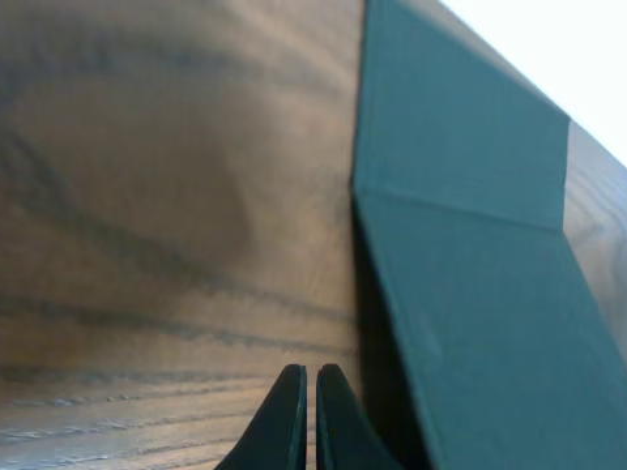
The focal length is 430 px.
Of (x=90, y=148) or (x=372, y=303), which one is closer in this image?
(x=90, y=148)

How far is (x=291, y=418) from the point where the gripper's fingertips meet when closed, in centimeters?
2.8

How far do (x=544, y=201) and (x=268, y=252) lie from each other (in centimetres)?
21.2

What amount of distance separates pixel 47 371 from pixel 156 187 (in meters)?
0.05

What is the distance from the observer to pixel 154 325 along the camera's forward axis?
0.11 metres

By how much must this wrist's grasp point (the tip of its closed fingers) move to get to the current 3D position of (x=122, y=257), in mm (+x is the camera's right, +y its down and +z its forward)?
(-46, -28, 10)

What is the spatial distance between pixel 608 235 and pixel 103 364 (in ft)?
1.30

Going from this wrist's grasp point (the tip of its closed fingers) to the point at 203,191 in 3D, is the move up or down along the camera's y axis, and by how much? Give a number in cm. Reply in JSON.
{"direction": "up", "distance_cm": 4.6}

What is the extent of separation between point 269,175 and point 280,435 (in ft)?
0.29

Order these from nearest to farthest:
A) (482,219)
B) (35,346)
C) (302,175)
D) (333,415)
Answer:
(333,415) < (35,346) < (302,175) < (482,219)

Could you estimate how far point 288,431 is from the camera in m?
0.06

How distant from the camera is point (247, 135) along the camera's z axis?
0.13 m

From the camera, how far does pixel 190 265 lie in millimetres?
117

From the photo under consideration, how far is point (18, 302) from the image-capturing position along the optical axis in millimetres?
91

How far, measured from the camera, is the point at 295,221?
0.14 m

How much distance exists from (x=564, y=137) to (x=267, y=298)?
258 mm

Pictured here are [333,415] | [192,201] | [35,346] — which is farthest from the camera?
[192,201]

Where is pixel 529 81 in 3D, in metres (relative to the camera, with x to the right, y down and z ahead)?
(0.129, -0.092, 0.253)

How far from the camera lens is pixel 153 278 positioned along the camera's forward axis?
11.1 centimetres

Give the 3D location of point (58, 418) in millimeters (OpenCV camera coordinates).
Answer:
(-59, 43, 96)

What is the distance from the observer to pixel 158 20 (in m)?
0.11

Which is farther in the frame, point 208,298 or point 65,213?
point 208,298

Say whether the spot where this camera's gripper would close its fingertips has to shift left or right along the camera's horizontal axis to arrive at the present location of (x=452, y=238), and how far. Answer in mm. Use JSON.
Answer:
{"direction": "right", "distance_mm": 66}

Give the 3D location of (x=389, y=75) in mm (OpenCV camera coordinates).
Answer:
(30, -64, 170)

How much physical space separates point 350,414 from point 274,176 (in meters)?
0.08

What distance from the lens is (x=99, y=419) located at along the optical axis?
0.10 meters

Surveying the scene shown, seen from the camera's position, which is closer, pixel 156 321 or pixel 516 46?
pixel 156 321
